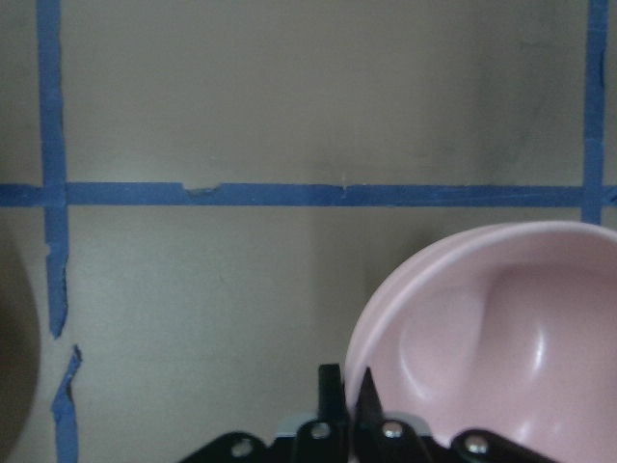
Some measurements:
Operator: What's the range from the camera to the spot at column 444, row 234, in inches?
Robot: Seen from the camera, the spot at column 444, row 234 lies at a depth of 8.1 in.
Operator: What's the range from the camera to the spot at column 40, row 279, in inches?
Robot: Seen from the camera, the spot at column 40, row 279 lies at a depth of 7.6 in.
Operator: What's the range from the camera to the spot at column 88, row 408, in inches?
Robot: Seen from the camera, the spot at column 88, row 408 lies at a depth of 7.9 in.
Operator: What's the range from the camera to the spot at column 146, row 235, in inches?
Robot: Seen from the camera, the spot at column 146, row 235 lies at a depth of 7.7 in.
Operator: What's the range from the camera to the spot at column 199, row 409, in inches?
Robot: Seen from the camera, the spot at column 199, row 409 lies at a depth of 8.0 in.
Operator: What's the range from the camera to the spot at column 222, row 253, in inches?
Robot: Seen from the camera, the spot at column 222, row 253 lies at a depth of 7.8 in.
